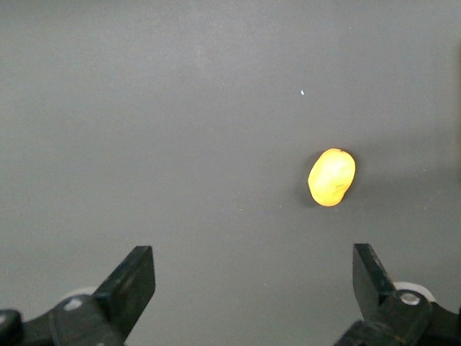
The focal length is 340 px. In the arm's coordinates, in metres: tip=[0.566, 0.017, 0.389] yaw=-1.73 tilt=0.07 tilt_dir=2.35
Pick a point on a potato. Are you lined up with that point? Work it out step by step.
Potato: pixel (332, 173)
Going straight down, the gripper lands at: (280, 140)
Gap right in the image ≈ 0.079 m
Gap up in the image ≈ -0.041 m
Image right, in the arm's axes = (cos(yaw), sin(yaw)) = (cos(-1.73), sin(-1.73)) = (-0.159, -0.987)
Image up, in the arm's axes = (-sin(yaw), cos(yaw)) = (0.987, -0.159)
Move = gap right × image right + gap up × image up = 0.079 × (-0.159, -0.987) + (-0.041) × (0.987, -0.159) = (-0.053, -0.071) m
Goal = tip + move = (0.566, 0.017) + (-0.053, -0.071) = (0.513, -0.054) m
Length of the move = √((-0.053)² + (-0.071)²) = 0.089 m
Lined up (within 0.02 m)? 0.089 ≥ 0.02, so no
